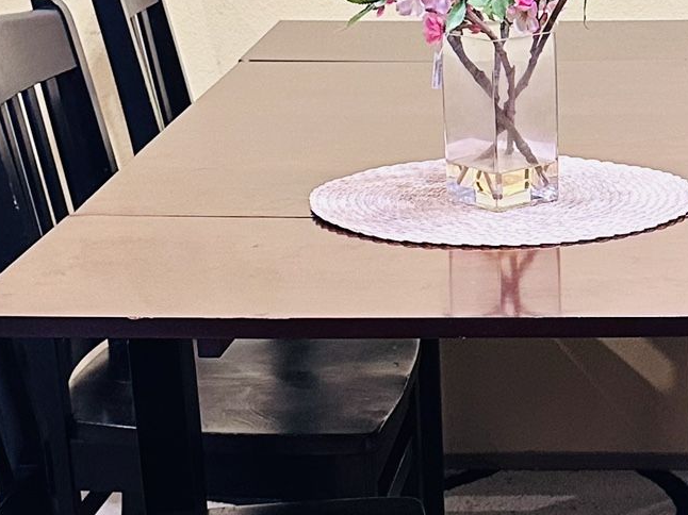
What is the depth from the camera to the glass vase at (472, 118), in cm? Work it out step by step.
Edges: (487, 39), (487, 209)
Actual span across the view ≈ 16.4 cm
Span in pixels = 209 - 39 = 170 px
Focal length ≈ 1840 px
Depth = focal length · actual span / span in pixels = 1840 · 16.4 / 170 = 177.5 cm
